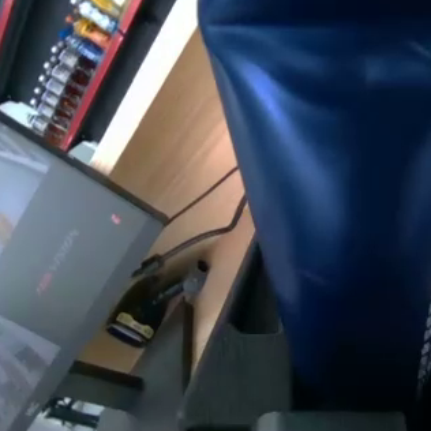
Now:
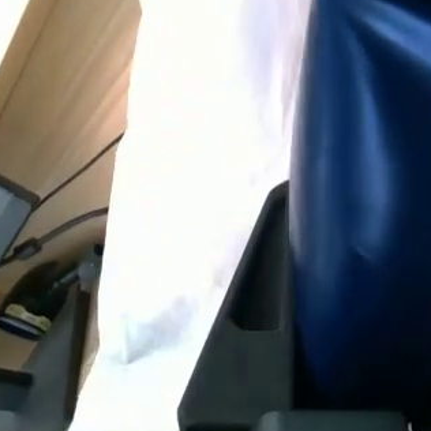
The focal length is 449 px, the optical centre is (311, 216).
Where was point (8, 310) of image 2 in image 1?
[119, 318]
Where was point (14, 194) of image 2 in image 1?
[150, 214]
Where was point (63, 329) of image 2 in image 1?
[172, 338]
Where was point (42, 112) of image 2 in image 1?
[167, 140]
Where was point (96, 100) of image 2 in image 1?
[213, 129]
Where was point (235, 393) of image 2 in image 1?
on the gripper
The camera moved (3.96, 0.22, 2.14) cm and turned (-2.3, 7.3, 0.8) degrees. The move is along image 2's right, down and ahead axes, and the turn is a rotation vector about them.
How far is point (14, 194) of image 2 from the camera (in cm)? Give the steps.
Same point in image 1: (150, 214)
Lens distortion: small
With the camera's turn undone = (150, 214) rotated by (2.3, -7.3, -0.8) degrees = (82, 198)
Shift in x = 82 - 14 = 68 px
Pixels from centre = 82 - 311 = -229 px
Depth = (focal length * move right - pixels from centre * move ahead) / shift = (449 * 3.96 - (-229) * 2.14) / 68 = (1778.04 - (-490.06)) / 68 = 2268.1 / 68 = 33.4 cm
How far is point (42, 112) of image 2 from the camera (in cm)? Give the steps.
Same point in image 1: (167, 140)
Lens distortion: small
With the camera's turn undone = (167, 140) rotated by (2.3, -7.3, -0.8) degrees = (98, 119)
Shift in x = 98 - 42 = 56 px
Pixels from centre = 98 - 311 = -213 px
Depth = (focal length * move right - pixels from centre * move ahead) / shift = (449 * 3.96 - (-213) * 2.14) / 56 = (1778.04 - (-455.82)) / 56 = 2233.86 / 56 = 39.9 cm
